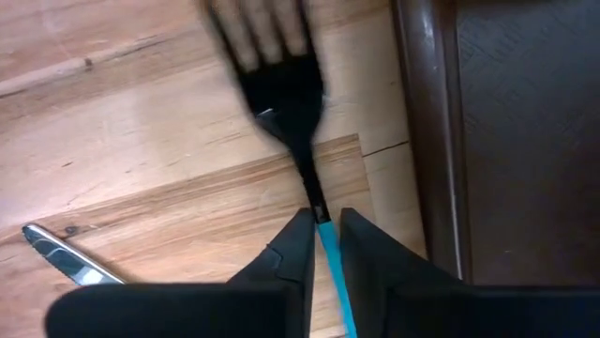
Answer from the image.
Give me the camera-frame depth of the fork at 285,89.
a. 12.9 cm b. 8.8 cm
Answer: b
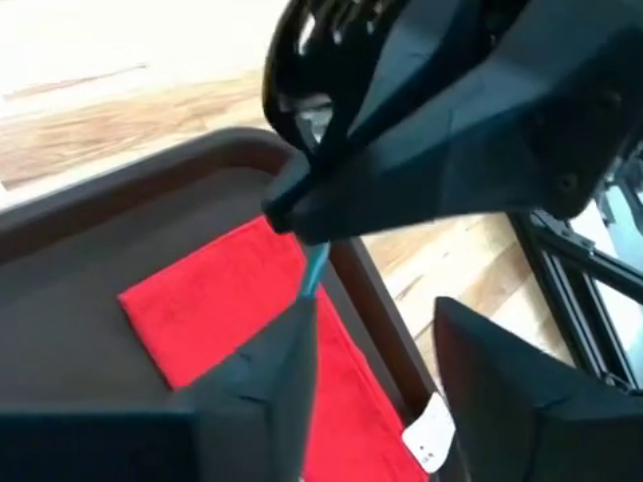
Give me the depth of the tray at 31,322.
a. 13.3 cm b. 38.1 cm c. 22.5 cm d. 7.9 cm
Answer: c
